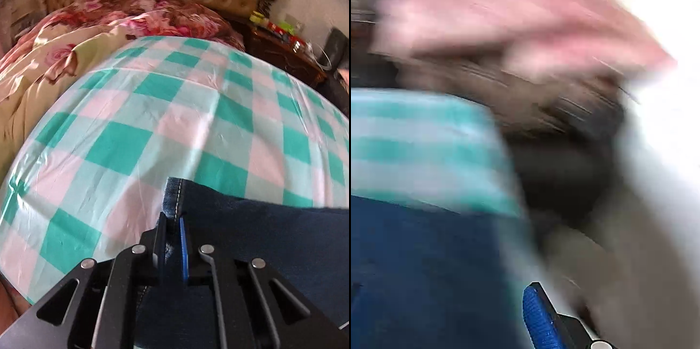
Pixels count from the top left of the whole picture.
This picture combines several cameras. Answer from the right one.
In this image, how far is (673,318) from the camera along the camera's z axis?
28.54 inches

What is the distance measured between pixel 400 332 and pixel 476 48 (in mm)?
675

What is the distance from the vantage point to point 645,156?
89.1cm

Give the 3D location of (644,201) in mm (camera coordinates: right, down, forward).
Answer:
(377, 71, 885)

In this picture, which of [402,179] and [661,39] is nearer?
[402,179]

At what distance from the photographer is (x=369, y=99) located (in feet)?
1.461

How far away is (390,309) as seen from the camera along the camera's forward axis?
0.640 ft

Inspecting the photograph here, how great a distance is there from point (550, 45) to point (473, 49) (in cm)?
19.5

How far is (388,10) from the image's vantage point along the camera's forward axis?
2.070 ft

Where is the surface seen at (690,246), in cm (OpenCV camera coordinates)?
(47.1, 17.4, 72.5)

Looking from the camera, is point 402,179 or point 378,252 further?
point 402,179

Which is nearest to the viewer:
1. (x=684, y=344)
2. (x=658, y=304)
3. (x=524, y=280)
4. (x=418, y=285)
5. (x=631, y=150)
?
(x=418, y=285)

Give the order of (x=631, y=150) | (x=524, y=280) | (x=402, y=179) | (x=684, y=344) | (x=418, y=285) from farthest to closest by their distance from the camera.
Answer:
(x=631, y=150) → (x=684, y=344) → (x=402, y=179) → (x=524, y=280) → (x=418, y=285)

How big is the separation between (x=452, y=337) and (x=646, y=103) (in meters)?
0.887

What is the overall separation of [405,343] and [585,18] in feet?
2.482

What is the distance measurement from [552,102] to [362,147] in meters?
0.571

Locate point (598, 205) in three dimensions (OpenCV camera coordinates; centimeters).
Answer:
(25.7, 9.9, 102.4)

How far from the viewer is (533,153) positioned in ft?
2.615

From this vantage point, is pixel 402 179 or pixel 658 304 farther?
pixel 658 304

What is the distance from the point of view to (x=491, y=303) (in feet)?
0.789

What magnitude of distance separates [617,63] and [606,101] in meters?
0.136

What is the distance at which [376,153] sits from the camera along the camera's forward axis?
352 mm

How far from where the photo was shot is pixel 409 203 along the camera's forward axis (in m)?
0.305
